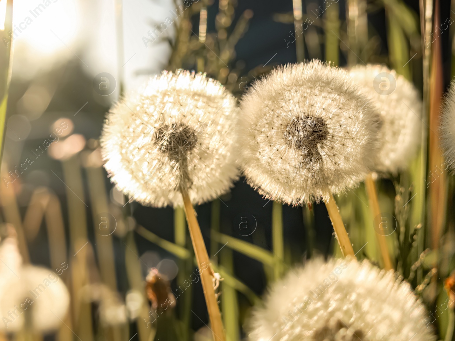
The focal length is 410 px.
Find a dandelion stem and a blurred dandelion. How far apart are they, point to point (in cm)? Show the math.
Dandelion stem: at (376, 215), depth ≈ 14.5 cm
Blurred dandelion: at (392, 115), depth ≈ 16.0 cm
Gap across the image ≈ 4.0 cm
Depth gap = 16.0 - 14.5 = 1.5 cm
Distance = sqrt(gap across the image^2 + depth gap^2) = sqrt(4.0^2 + 1.5^2) = 4.3 cm
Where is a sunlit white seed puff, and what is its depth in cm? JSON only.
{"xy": [307, 133], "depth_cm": 13.5}
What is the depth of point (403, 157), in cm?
15.5
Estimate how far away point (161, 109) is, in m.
0.15
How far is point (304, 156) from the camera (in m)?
0.13
